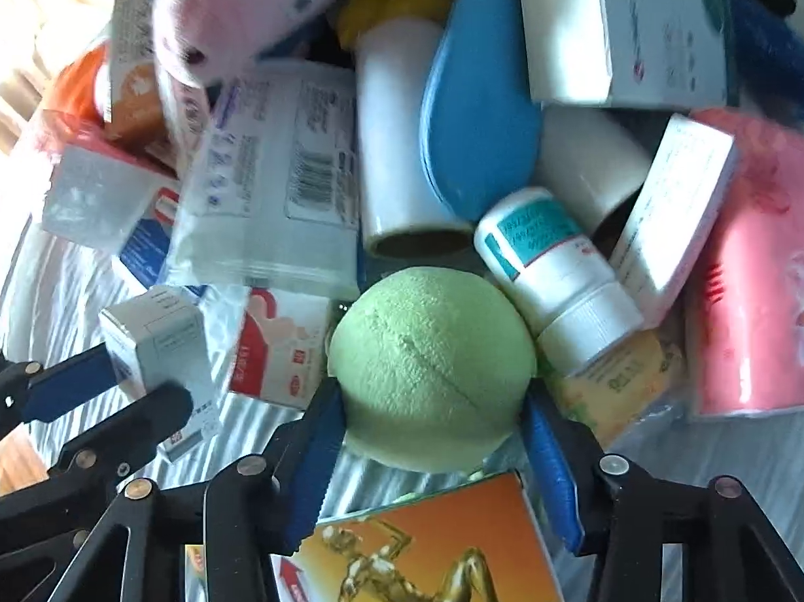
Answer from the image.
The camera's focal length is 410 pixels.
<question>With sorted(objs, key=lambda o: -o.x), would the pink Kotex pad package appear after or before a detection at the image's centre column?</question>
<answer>before</answer>
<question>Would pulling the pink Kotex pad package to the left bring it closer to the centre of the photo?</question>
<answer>yes</answer>
